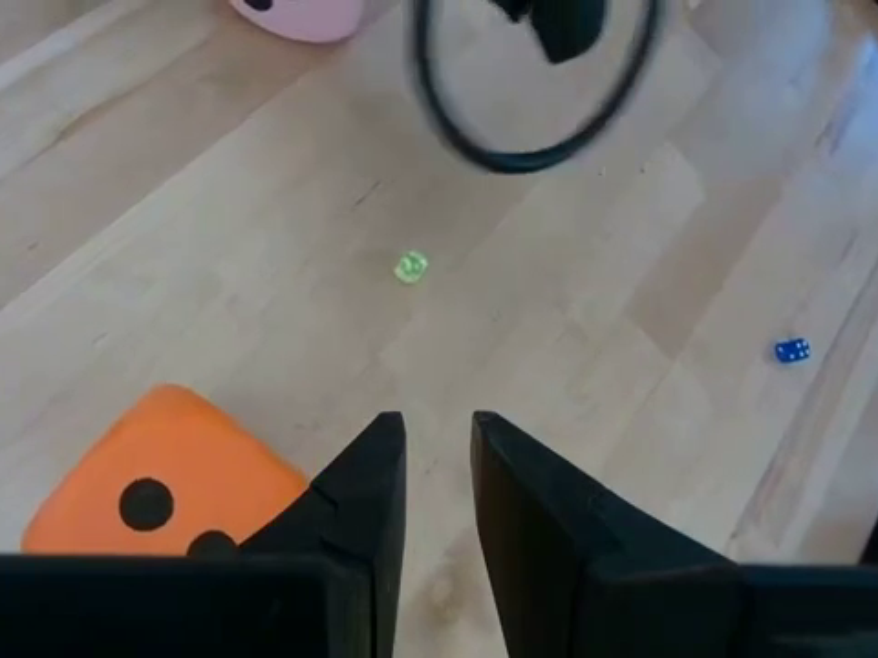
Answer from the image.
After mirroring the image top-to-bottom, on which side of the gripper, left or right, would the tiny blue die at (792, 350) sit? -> right
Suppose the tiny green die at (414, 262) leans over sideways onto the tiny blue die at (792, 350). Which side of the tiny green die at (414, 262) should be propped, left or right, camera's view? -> right
